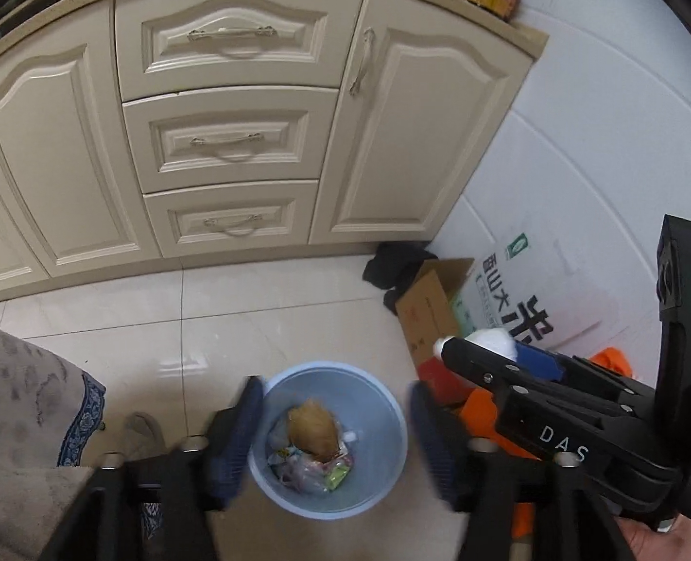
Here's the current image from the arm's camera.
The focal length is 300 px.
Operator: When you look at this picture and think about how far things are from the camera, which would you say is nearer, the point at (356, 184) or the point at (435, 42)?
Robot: the point at (435, 42)
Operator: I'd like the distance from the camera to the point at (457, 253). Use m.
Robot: 0.720 metres
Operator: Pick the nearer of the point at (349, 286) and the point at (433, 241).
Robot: the point at (433, 241)
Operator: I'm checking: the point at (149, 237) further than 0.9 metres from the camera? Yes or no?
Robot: no
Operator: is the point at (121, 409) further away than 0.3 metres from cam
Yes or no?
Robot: yes
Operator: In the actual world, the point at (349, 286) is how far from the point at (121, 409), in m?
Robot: 0.653 metres
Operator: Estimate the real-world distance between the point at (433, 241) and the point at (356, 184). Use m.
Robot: 0.264 metres
